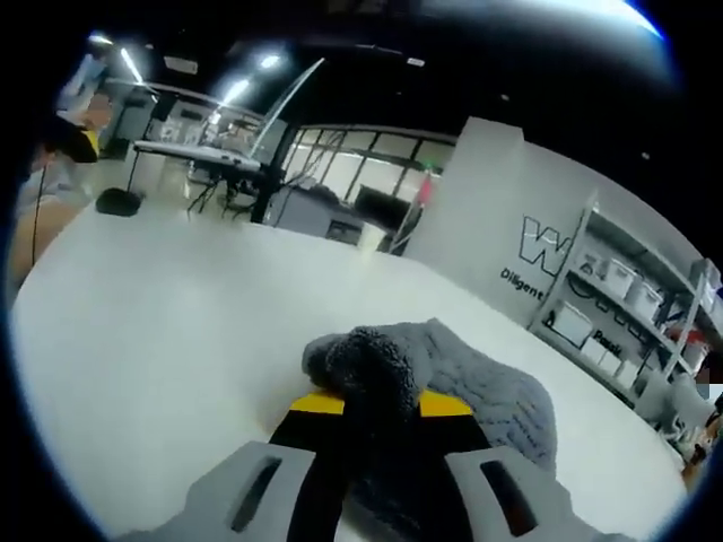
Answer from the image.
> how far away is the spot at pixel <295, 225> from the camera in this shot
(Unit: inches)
86 in, roughly.
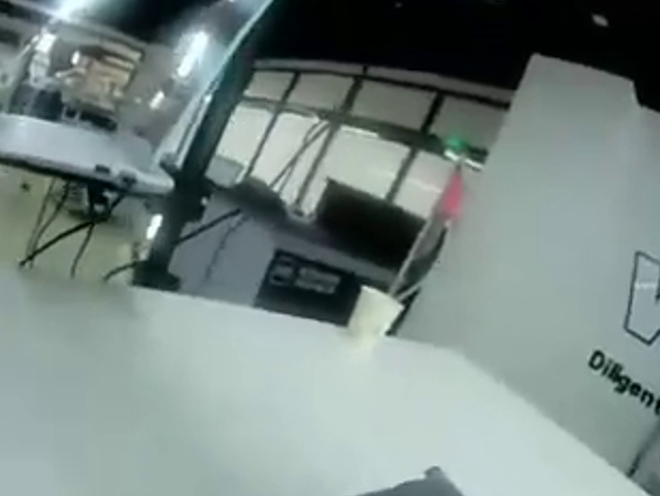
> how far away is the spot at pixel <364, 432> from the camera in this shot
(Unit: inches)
15 in, roughly.
